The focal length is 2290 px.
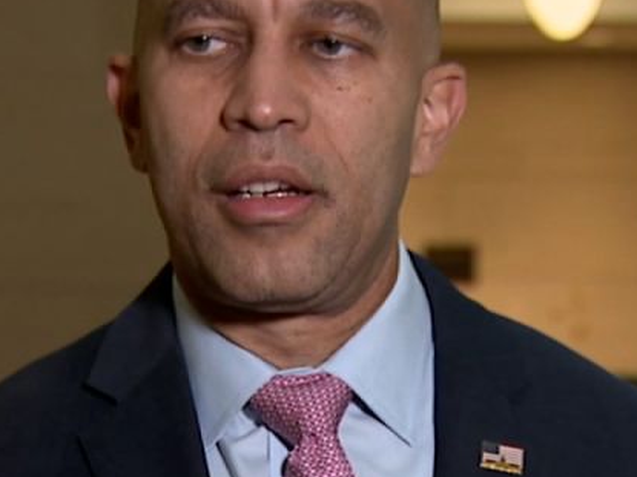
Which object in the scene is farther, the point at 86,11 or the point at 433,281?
the point at 86,11

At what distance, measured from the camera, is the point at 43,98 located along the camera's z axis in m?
5.09

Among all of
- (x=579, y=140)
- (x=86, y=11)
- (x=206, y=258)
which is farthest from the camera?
(x=579, y=140)

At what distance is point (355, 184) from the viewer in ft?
4.85

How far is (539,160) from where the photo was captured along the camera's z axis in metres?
10.9

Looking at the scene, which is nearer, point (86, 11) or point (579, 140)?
point (86, 11)

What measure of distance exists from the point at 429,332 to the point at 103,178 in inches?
142

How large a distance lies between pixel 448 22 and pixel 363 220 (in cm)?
823

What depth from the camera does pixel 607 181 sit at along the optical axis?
11.0m

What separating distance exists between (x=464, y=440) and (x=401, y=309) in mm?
115

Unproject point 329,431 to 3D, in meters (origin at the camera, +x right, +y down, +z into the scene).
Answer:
(0.01, 0.13, 1.49)

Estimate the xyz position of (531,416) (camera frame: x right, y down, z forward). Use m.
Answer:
(0.14, 0.12, 1.52)

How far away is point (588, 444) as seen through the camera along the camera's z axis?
152 centimetres

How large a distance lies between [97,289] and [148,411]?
12.1 ft

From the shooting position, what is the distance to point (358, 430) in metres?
1.51

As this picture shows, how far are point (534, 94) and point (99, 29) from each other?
20.0 ft

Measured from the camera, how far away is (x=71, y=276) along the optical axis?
203 inches

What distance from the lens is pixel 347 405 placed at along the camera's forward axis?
4.96ft

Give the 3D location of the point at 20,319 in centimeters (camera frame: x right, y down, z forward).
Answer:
(-67, 18, 514)

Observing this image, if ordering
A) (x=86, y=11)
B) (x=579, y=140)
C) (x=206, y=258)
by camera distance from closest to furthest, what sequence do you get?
(x=206, y=258)
(x=86, y=11)
(x=579, y=140)

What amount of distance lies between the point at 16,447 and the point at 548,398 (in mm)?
359

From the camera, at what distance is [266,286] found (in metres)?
1.46
